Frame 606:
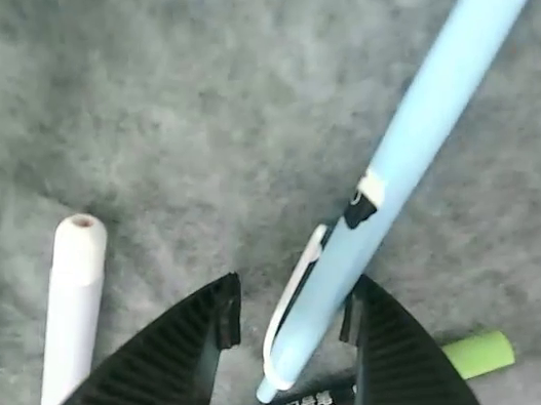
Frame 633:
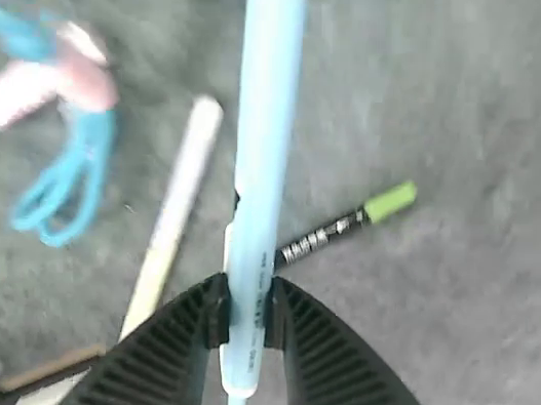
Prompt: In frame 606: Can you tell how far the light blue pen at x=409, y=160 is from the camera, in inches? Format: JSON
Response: {"result_in": 3.7}

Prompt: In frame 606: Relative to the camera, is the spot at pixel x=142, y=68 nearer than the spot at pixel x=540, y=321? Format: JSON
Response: {"result": true}

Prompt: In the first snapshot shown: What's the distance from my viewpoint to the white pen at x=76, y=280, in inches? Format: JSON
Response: {"result_in": 4.5}

